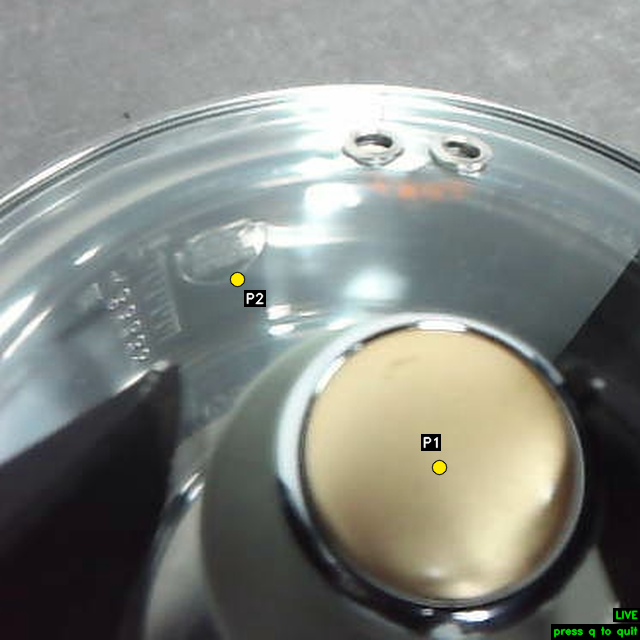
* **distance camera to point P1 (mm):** 108
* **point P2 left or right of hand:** left
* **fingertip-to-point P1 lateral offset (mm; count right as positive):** +10
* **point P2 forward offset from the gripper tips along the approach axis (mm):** 78
